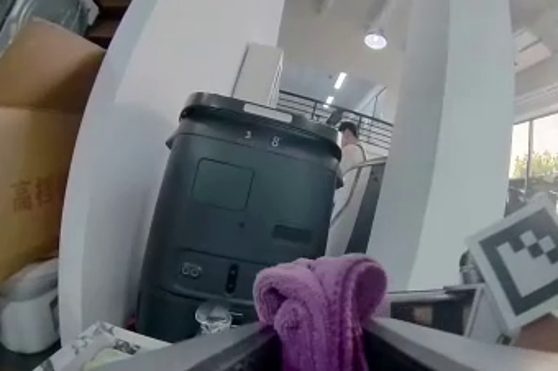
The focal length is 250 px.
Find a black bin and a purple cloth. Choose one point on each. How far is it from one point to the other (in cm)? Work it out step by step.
Black bin: pixel (243, 202), depth ≈ 66.8 cm
Purple cloth: pixel (317, 306), depth ≈ 9.1 cm
Gap in the image plane ≈ 20.4 cm
Depth gap = 66.8 - 9.1 = 57.7 cm
Total distance = √(gap in the image plane² + depth gap²) = √(20.4² + 57.7²) = 61.2 cm
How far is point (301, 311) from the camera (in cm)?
9.2
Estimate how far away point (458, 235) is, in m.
0.451
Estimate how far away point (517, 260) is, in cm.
12.3
